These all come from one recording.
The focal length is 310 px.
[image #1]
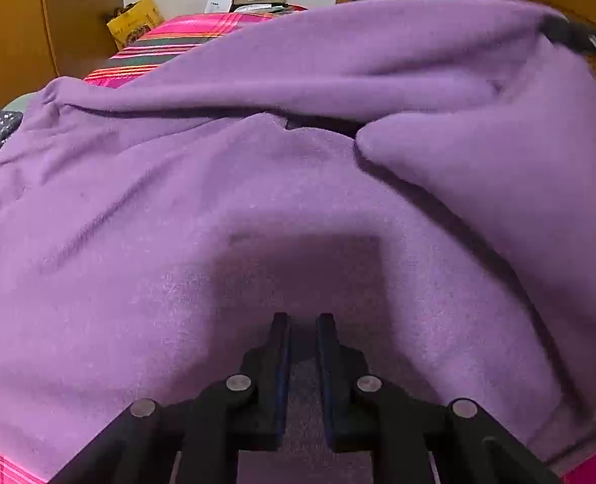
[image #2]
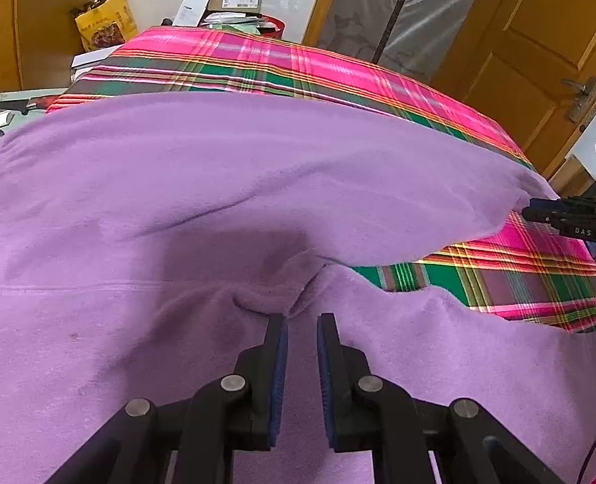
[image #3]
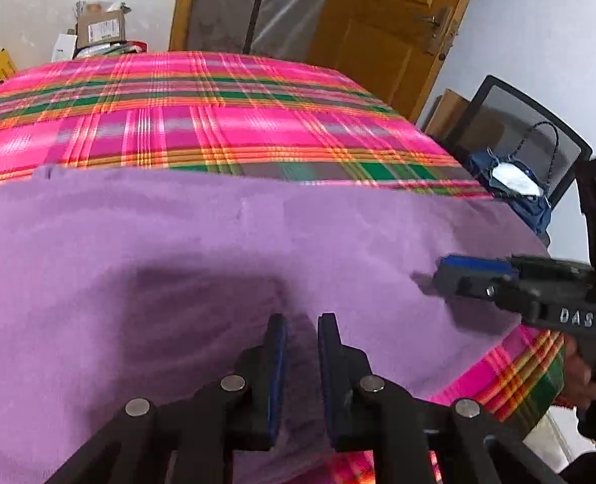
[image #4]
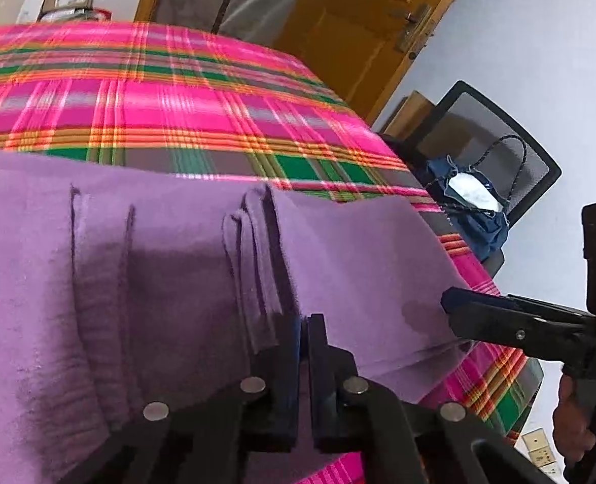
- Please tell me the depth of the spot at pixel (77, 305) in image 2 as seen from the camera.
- 122 mm from the camera.
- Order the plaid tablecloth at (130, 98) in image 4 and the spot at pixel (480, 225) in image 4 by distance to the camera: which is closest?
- The nearer one is the plaid tablecloth at (130, 98) in image 4.
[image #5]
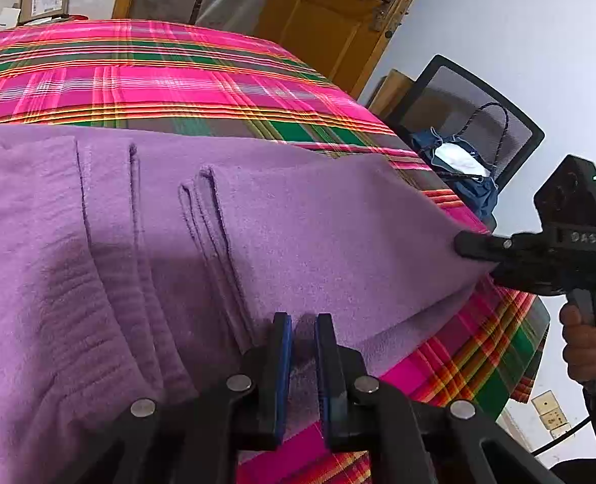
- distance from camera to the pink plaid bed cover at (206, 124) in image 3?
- Approximately 316 mm.
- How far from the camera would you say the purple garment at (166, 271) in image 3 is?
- I'd estimate 155 mm.
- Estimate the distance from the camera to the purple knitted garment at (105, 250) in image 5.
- That's 104 mm.
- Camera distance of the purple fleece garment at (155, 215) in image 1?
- Approximately 146 mm.
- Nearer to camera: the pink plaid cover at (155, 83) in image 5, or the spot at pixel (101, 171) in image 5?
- Closer: the spot at pixel (101, 171) in image 5
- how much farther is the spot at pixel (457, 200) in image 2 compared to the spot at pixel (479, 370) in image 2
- 120 mm more distance.
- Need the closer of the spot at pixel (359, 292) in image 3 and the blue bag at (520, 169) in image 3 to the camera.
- That's the spot at pixel (359, 292) in image 3.
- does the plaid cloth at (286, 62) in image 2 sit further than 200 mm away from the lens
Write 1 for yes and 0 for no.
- 1
